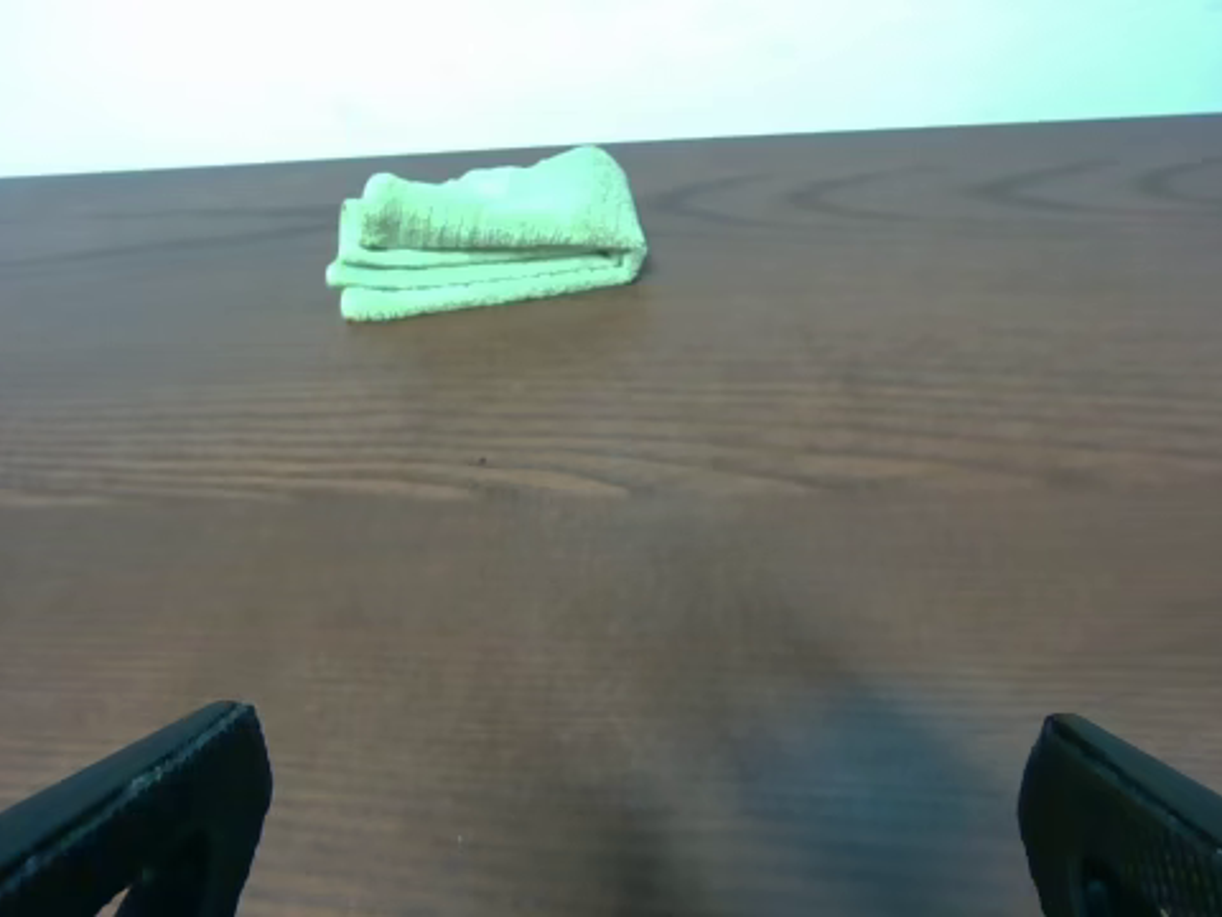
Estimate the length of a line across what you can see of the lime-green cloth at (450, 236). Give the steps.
Actual span ~ 15.4 cm
Edge pixels: (336, 253), (633, 211)
Apparent span = sqrt((633 - 336)**2 + (253 - 211)**2) = 300 px
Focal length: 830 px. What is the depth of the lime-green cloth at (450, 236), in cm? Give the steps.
Depth = focal length * actual span / apparent span = 830 * 15.4 / 300 = 42.6 cm
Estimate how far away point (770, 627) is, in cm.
27.4
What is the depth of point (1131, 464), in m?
0.318
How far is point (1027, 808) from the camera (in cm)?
9.5
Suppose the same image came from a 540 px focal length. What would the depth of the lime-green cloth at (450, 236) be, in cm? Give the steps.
Depth = focal length * actual span / apparent span = 540 * 15.4 / 300 = 27.7 cm
